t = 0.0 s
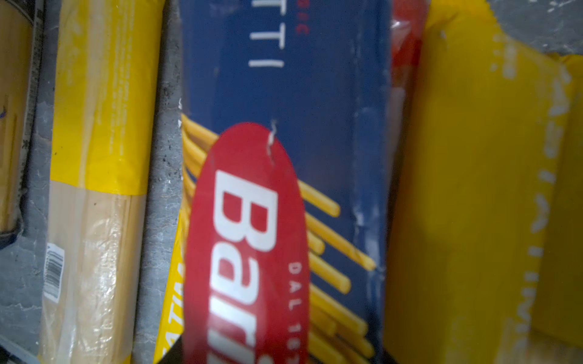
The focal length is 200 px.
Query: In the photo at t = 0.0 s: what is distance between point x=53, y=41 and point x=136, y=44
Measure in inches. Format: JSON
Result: {"value_in": 4.5}
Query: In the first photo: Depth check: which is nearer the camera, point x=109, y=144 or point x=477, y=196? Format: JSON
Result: {"value": "point x=477, y=196"}
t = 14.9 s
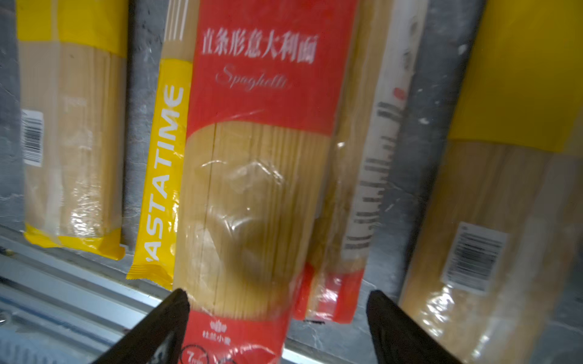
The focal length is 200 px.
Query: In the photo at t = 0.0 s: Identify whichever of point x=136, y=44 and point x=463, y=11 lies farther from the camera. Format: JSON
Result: {"value": "point x=136, y=44"}
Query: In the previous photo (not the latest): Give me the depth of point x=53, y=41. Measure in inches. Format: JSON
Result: {"value_in": 7.1}
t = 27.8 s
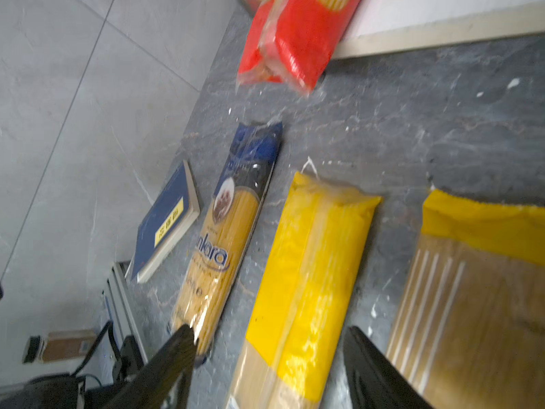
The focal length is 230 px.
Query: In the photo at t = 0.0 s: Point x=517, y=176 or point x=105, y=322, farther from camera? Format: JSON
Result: {"value": "point x=105, y=322"}
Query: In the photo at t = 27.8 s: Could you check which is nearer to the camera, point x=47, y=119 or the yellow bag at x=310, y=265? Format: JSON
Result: {"value": "yellow bag at x=310, y=265"}
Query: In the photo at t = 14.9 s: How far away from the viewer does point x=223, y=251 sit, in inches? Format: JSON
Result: {"value_in": 4.5}
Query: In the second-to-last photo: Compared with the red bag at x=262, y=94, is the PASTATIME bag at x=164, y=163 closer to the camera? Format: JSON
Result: {"value": false}
